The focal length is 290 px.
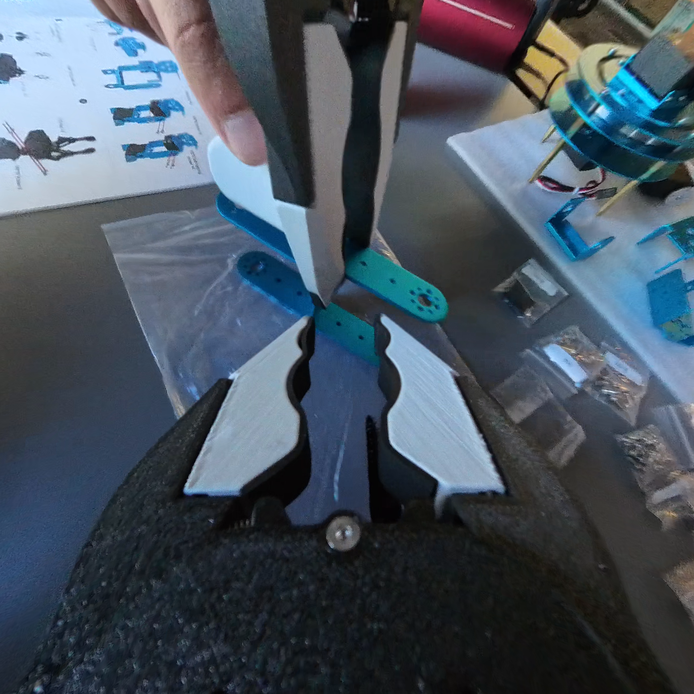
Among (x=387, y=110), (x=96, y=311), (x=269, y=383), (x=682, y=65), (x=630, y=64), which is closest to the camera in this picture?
(x=269, y=383)

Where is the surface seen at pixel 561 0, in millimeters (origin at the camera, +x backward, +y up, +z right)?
(-1136, 1353, 838)

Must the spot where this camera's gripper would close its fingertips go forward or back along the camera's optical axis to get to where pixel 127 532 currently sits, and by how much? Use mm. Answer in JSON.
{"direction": "back", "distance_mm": 97}

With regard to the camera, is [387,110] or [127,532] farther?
[387,110]

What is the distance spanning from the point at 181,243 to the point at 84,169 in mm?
92

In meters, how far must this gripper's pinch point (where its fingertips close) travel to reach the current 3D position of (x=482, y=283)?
0.137

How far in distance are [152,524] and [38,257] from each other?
214mm

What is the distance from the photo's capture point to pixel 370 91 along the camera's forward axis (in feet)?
0.348

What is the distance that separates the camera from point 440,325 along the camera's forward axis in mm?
209

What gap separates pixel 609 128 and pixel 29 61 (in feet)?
1.470

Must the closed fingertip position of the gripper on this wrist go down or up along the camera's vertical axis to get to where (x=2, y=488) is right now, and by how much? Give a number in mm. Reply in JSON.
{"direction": "down", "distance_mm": 81}

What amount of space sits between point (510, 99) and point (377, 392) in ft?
1.264

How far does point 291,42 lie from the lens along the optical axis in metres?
0.065

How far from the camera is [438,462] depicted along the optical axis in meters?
0.068

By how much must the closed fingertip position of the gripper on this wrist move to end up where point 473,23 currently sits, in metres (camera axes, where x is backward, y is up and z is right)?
(-0.160, 0.331, 0.136)

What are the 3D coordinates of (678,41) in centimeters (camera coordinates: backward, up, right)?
(-19.8, 20.8, 22.6)

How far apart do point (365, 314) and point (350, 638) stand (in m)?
0.174

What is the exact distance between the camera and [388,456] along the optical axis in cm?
7.1

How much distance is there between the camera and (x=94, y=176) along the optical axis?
0.205 metres

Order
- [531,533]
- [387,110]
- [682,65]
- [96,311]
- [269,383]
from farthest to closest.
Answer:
[682,65]
[96,311]
[387,110]
[269,383]
[531,533]

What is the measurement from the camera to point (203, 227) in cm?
20.6

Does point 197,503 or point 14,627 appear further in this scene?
point 14,627

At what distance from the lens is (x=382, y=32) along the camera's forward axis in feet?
0.324

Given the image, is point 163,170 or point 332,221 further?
point 163,170

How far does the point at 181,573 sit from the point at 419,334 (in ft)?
0.593

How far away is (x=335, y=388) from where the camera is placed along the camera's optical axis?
0.179m

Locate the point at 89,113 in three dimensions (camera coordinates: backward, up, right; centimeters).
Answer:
(-22.3, 17.8, -19.7)
